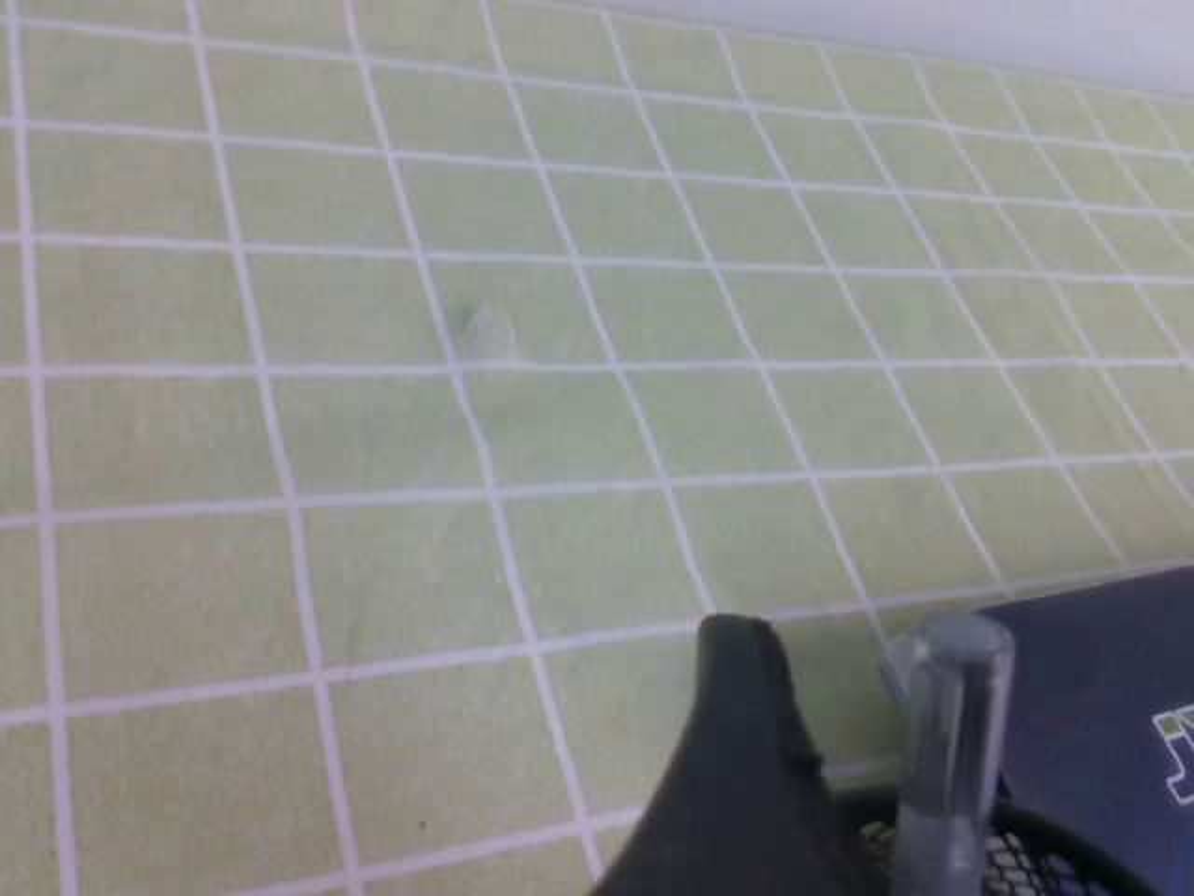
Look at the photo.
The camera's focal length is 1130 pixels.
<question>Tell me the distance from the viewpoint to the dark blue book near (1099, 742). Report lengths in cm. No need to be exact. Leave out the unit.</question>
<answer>24</answer>
